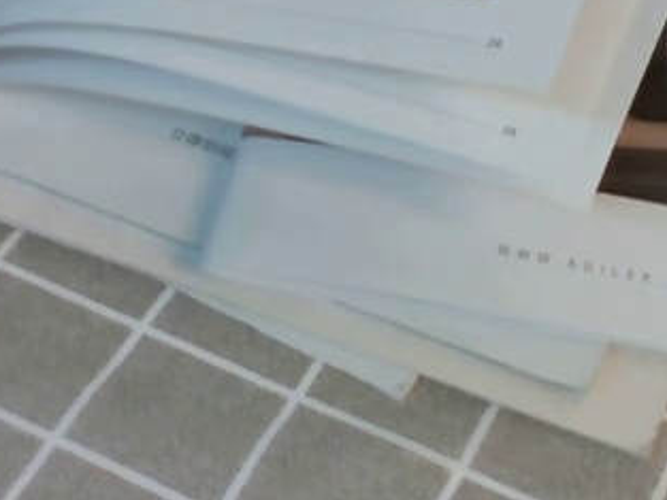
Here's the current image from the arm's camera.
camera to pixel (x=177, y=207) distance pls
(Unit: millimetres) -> 371 millimetres
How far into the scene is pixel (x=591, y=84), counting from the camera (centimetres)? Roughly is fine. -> 33 centimetres
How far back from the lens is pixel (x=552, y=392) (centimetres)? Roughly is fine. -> 34 centimetres
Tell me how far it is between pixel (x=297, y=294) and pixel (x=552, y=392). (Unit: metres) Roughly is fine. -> 0.07 metres
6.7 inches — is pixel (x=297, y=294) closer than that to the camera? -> no
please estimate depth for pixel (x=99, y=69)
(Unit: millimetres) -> 356 millimetres
